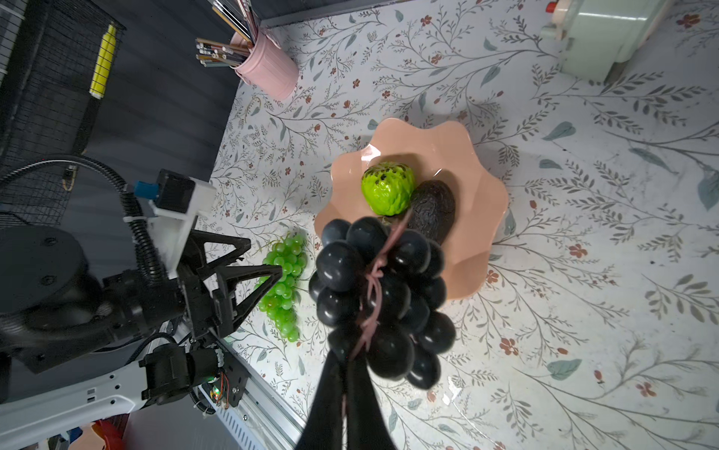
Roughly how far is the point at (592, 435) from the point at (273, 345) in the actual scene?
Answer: That's roughly 45.4 centimeters.
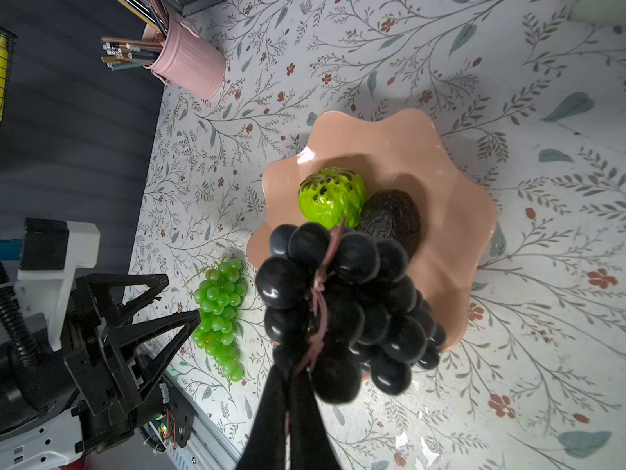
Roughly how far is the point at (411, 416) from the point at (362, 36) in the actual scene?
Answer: That's roughly 42.3 centimeters.
